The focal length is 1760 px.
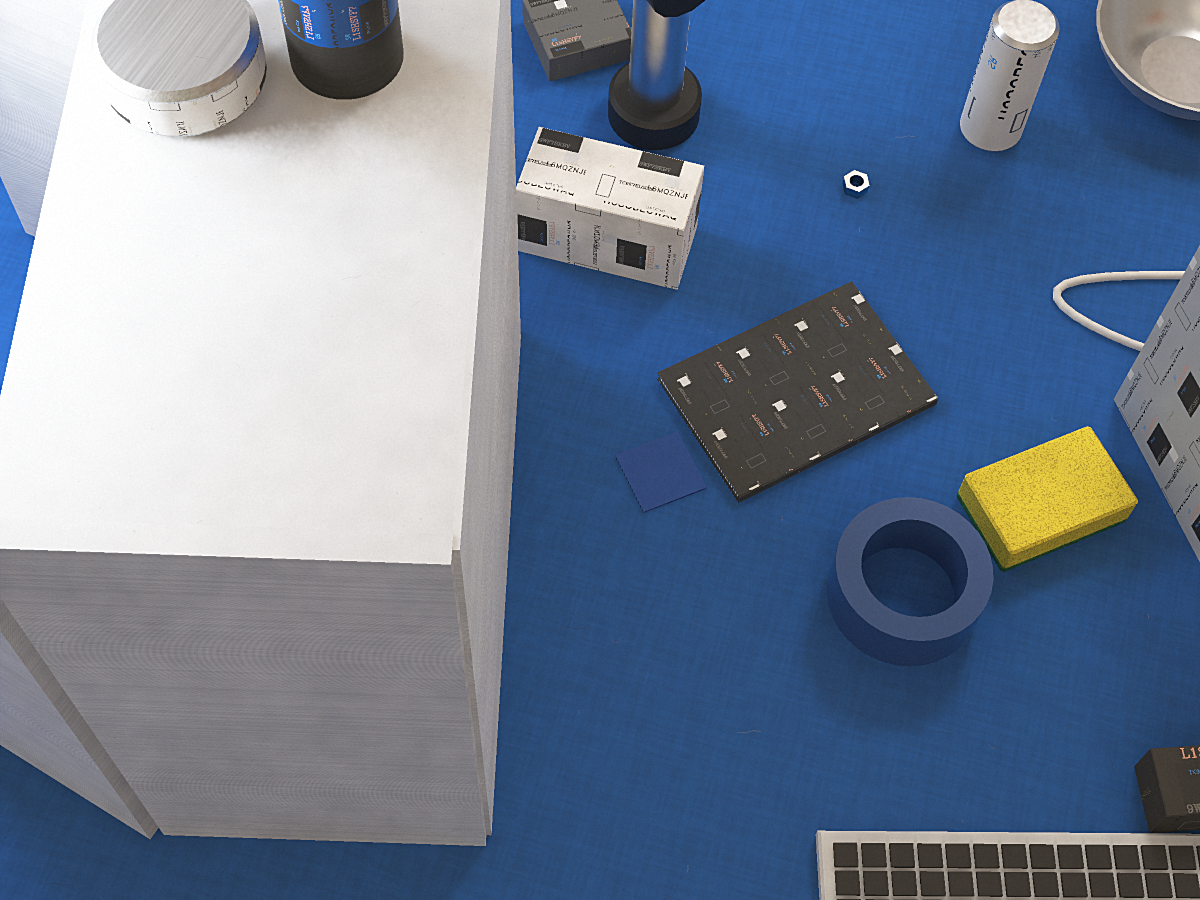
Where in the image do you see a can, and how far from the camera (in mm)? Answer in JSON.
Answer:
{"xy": [1008, 74], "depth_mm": 1401}

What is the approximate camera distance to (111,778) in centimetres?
108.2

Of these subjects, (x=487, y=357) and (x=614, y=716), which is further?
(x=614, y=716)

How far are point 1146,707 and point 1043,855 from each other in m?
0.146

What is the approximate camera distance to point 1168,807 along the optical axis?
1.180 meters

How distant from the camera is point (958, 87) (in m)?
1.522

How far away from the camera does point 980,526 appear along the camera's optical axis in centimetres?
130.8

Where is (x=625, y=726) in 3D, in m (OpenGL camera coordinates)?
(0.018, -0.195, -1.240)

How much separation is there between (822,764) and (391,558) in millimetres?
530

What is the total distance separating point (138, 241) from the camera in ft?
2.869

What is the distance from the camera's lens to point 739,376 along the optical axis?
4.487 ft

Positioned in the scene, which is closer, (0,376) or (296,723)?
(296,723)

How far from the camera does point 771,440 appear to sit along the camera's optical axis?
1341mm

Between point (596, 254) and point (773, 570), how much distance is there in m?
0.296

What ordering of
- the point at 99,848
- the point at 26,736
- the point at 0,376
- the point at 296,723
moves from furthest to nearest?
the point at 0,376 → the point at 99,848 → the point at 26,736 → the point at 296,723

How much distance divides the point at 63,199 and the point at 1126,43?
100.5cm

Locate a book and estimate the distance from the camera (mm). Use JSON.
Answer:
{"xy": [796, 390], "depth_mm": 1363}

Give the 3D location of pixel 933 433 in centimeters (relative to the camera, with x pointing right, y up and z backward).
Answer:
(25.7, 1.3, -135.8)

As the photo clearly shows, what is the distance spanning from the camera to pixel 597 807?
3.976 ft
